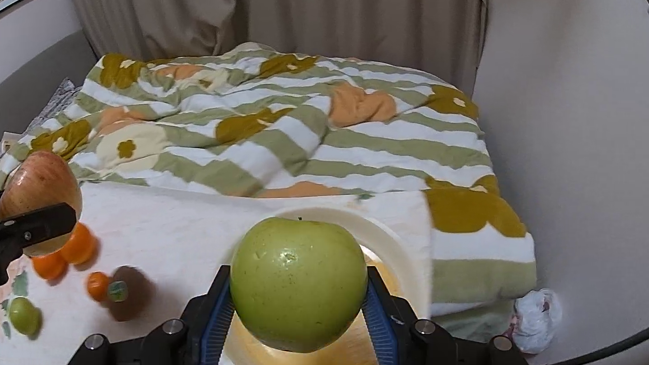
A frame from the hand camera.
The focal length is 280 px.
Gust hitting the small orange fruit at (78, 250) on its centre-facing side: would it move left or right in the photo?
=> left
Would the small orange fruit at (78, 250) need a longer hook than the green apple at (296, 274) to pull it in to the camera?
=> yes
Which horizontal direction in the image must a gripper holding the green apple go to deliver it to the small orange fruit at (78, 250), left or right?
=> left
